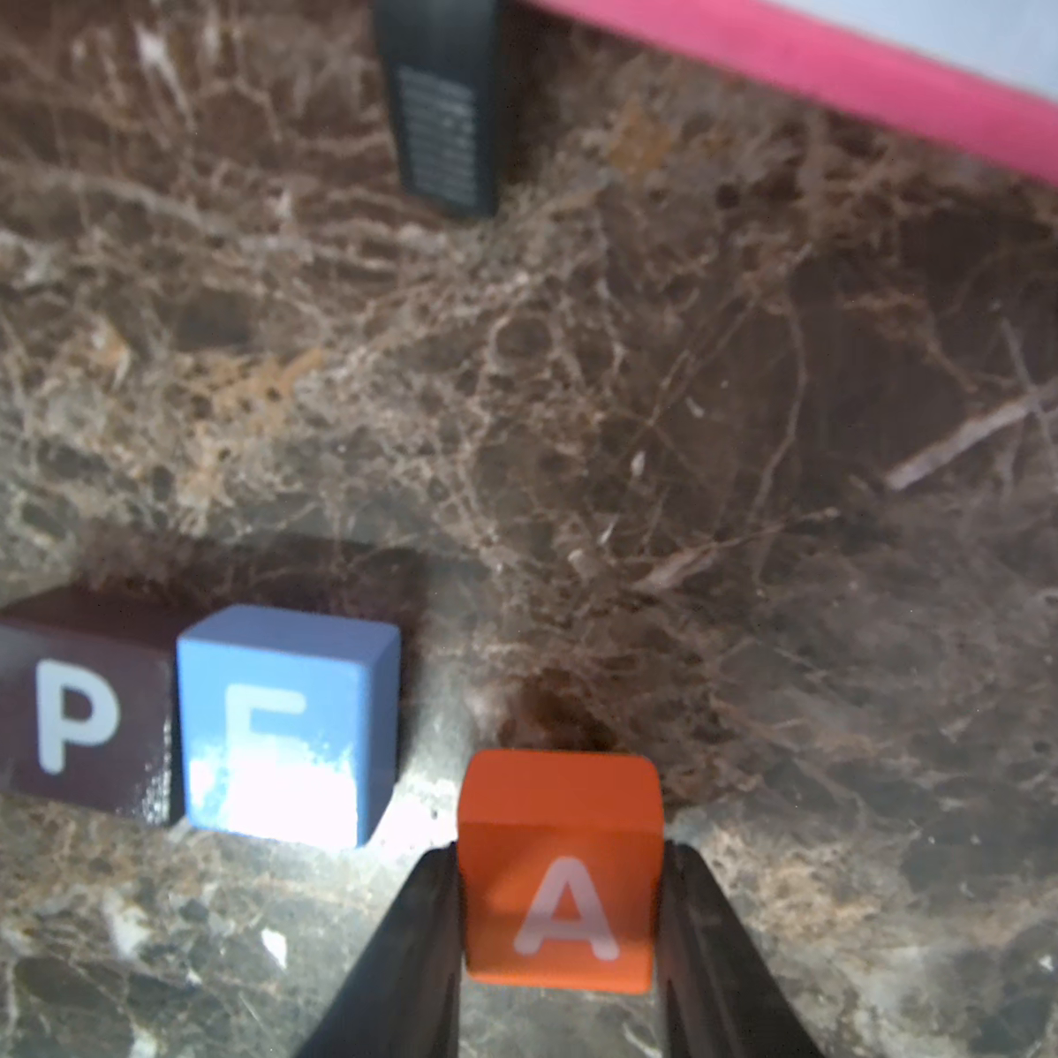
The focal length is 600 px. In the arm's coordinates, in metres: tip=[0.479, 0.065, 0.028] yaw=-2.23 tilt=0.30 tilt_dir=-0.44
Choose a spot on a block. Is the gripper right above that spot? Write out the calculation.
Block: at (558, 879)
Where the gripper would land: (554, 881)
Gap right in the image ~ 0.002 m
Gap up in the image ~ 0.008 m
Image right, in the arm's axes = (cos(yaw), sin(yaw)) = (cos(-2.23), sin(-2.23)) = (-0.612, -0.790)
Image up, in the arm's axes = (-sin(yaw), cos(yaw)) = (0.790, -0.612)
Move = gap right * image right + gap up * image up = 0.002 * (-0.612, -0.790) + 0.008 * (0.790, -0.612) = (0.005, -0.006) m
Goal = tip + move = (0.479, 0.065) + (0.005, -0.006) = (0.484, 0.059) m
Distance to move = sqrt(0.005**2 + (-0.006)**2) = 0.008 m
Lined up (within 0.02 m)? 0.008 < 0.02, so yes
